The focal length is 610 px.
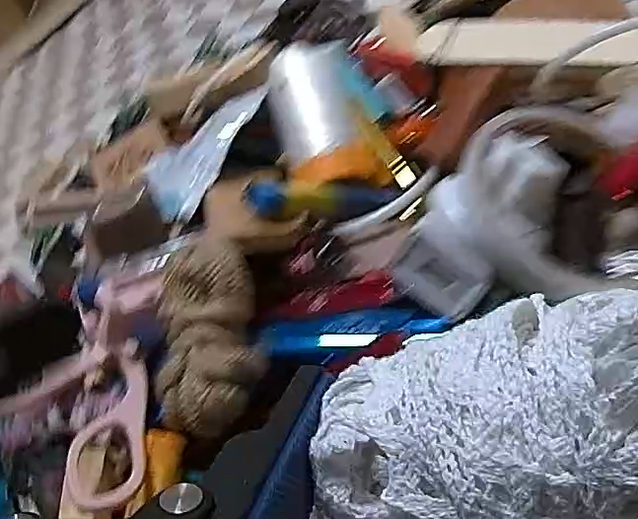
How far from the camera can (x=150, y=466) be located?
21.6 centimetres

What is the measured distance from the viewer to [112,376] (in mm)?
247

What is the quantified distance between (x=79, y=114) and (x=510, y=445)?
63.9cm

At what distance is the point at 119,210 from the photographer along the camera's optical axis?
0.980ft

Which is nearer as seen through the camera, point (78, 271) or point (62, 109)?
point (78, 271)

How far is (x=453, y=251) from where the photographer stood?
213mm

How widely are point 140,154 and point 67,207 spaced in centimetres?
6.9

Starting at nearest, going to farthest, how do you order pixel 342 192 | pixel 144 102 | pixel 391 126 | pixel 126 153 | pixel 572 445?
pixel 572 445, pixel 342 192, pixel 391 126, pixel 126 153, pixel 144 102

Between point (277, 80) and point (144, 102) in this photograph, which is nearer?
point (277, 80)

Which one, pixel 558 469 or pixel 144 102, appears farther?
pixel 144 102

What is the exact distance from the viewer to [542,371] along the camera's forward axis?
84 millimetres

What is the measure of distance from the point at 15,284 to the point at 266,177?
0.518 feet

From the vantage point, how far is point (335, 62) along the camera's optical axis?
33.0cm

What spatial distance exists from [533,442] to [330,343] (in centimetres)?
15.0

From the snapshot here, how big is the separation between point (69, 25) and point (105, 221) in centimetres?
77.2

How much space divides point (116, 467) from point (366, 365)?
6.20 inches

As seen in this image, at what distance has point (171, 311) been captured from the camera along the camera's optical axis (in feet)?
0.780

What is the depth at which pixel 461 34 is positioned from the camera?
1.069 feet

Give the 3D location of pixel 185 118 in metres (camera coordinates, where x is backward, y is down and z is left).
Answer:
(-0.429, -0.098, 0.100)

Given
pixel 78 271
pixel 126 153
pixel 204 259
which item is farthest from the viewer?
pixel 126 153

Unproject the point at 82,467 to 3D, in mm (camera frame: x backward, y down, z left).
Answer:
(-213, 77, 95)

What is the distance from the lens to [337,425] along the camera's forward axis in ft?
0.329

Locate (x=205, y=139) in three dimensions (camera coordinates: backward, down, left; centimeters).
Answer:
(-35.1, -6.8, 6.9)
